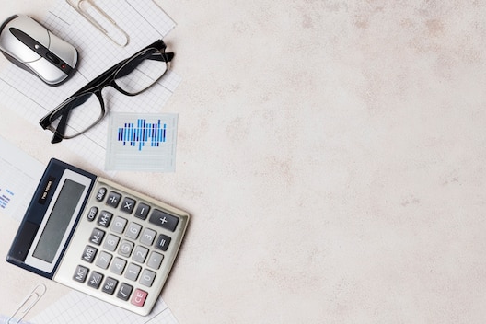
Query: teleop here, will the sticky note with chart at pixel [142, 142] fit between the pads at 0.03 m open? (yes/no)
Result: No.
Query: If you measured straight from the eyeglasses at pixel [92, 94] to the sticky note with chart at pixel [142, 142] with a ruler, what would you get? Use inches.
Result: 2.7 in.
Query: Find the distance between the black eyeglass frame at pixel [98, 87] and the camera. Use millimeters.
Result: 859 mm.
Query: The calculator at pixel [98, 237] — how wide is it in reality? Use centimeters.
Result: 10.7 cm.
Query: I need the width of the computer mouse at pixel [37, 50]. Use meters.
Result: 0.043 m.
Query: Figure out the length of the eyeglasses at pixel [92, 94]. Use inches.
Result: 5.6 in.
